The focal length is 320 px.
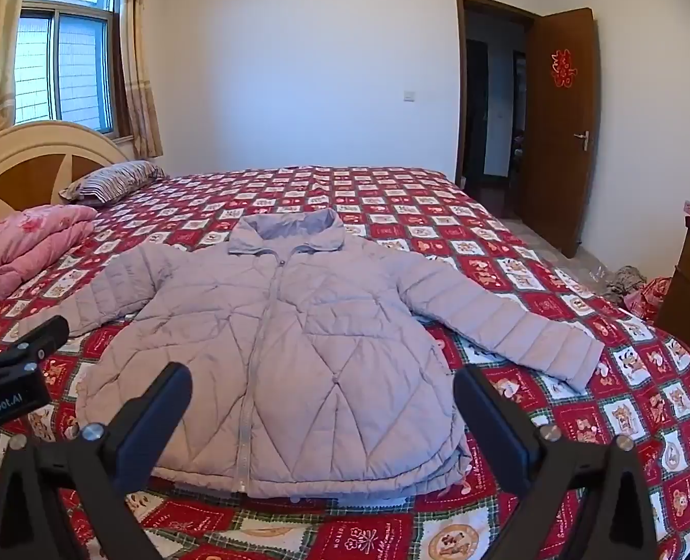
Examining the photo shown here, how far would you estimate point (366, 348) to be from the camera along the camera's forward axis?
372 millimetres

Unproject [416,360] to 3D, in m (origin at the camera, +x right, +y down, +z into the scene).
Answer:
(0.085, 0.095, 0.356)

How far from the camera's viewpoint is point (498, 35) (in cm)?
294.0

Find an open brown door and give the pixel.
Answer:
(562, 121)

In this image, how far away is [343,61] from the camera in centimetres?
198.7

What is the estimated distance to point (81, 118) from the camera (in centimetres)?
126.0

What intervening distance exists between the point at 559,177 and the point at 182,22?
328.6cm

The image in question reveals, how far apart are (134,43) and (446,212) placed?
89.42 inches

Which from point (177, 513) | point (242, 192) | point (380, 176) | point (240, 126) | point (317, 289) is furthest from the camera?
point (240, 126)

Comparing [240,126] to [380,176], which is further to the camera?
[240,126]

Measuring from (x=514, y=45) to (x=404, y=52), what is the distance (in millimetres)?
2644

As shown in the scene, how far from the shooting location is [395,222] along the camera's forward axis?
2.919ft

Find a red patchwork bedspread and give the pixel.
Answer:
[370, 546]

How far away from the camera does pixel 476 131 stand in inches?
143.73

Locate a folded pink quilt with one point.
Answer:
(22, 249)

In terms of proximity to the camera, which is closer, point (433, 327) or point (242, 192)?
point (433, 327)

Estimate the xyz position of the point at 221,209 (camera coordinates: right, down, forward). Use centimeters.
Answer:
(-42.4, -24.5, 100.8)

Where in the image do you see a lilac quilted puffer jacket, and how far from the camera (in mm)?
(309,357), 376 mm

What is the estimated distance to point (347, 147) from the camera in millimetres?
2338

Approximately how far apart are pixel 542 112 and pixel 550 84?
285 mm

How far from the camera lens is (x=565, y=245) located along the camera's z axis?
208.0 cm
